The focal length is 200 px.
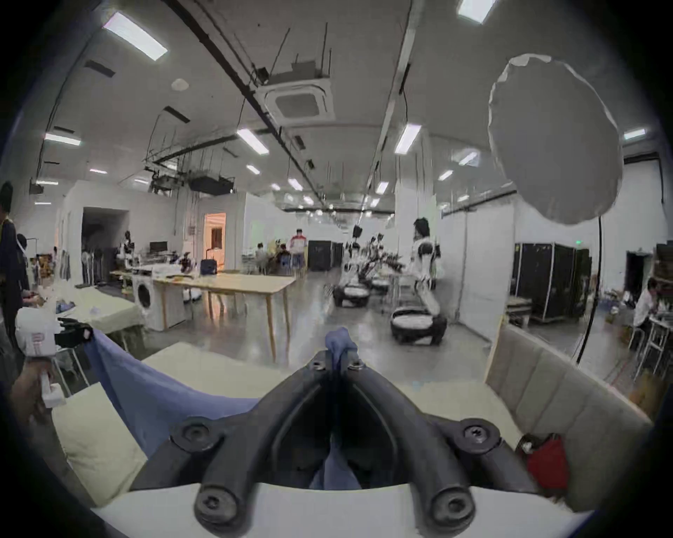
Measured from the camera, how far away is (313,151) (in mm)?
6812

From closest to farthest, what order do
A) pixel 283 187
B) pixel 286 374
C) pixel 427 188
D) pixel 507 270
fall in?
pixel 286 374 < pixel 507 270 < pixel 427 188 < pixel 283 187

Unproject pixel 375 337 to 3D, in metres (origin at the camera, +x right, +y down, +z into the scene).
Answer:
(0.513, 0.889, 2.487)

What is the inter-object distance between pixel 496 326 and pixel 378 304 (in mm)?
2328

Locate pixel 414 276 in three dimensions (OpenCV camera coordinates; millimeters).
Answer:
(867, 82, 2106)

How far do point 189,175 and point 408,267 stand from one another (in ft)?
22.758

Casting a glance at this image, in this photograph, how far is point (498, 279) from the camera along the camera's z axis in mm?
1939

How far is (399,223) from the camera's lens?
5394 mm

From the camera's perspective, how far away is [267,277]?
7.808 ft

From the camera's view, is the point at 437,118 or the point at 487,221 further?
the point at 437,118

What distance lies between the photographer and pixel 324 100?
217.1 cm

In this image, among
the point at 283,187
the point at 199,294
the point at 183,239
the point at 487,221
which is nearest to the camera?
the point at 487,221

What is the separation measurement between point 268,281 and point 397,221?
4403 mm

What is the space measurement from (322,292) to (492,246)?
3.812 meters

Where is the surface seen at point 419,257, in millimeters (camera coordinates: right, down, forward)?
(950, -137, 2165)

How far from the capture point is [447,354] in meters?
1.890

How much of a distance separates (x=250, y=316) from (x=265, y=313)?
0.944 feet

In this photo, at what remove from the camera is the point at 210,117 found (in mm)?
3580

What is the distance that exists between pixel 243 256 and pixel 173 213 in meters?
3.473

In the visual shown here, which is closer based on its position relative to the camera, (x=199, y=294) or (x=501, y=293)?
(x=501, y=293)

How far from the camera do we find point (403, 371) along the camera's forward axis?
1.676 m

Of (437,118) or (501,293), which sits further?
(437,118)

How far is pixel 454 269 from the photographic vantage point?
2937 mm
